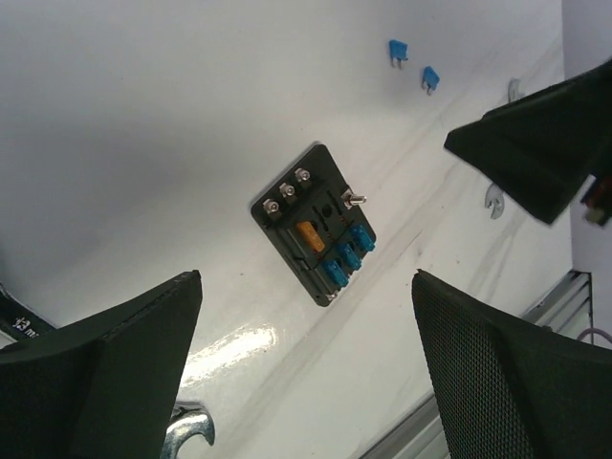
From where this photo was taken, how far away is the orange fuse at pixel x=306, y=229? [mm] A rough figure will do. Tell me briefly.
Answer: About 211mm from the camera.
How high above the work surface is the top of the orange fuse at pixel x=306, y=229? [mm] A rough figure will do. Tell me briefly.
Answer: It reaches 27mm.
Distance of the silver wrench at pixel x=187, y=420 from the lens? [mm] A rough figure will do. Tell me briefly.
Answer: Close to 190mm.
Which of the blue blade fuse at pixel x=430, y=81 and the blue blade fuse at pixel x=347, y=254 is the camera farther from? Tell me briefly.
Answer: It would be the blue blade fuse at pixel x=430, y=81.
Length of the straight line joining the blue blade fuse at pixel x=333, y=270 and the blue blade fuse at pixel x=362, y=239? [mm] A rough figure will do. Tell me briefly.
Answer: Roughly 30mm in a straight line.
